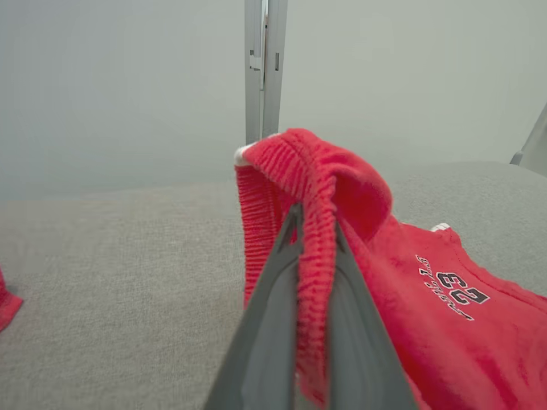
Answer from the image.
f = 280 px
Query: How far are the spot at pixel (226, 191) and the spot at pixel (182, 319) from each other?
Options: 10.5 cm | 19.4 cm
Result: 19.4 cm
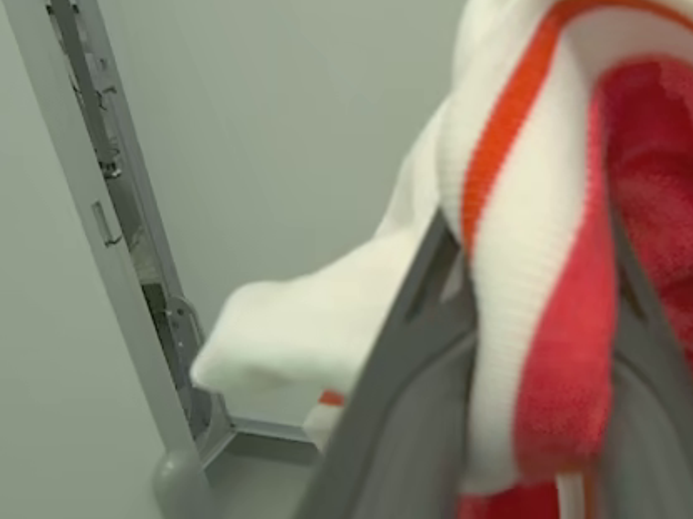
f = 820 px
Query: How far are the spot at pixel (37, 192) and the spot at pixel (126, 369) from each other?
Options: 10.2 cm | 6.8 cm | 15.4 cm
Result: 15.4 cm
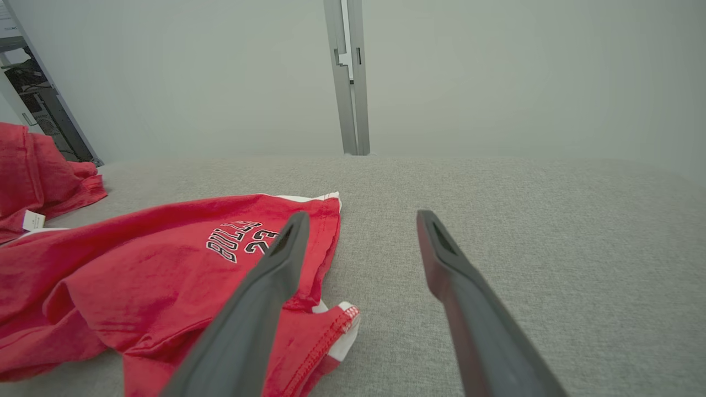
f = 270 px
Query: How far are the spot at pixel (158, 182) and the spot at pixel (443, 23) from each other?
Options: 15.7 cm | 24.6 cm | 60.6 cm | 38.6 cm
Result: 60.6 cm
